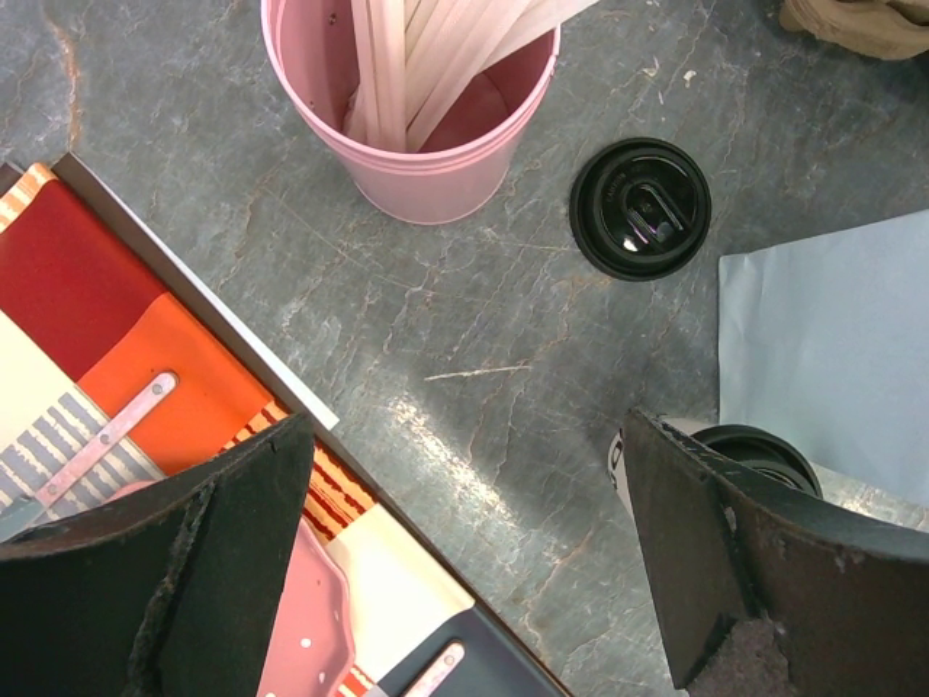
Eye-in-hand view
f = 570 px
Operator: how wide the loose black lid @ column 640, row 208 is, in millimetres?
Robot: It's about 86 millimetres across.
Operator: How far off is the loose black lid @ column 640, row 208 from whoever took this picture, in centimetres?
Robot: Around 34.7 centimetres.
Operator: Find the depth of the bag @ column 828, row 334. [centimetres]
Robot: The bag @ column 828, row 334 sits about 25.9 centimetres away.
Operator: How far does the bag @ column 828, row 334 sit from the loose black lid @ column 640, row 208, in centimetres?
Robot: Somewhere around 13.3 centimetres.
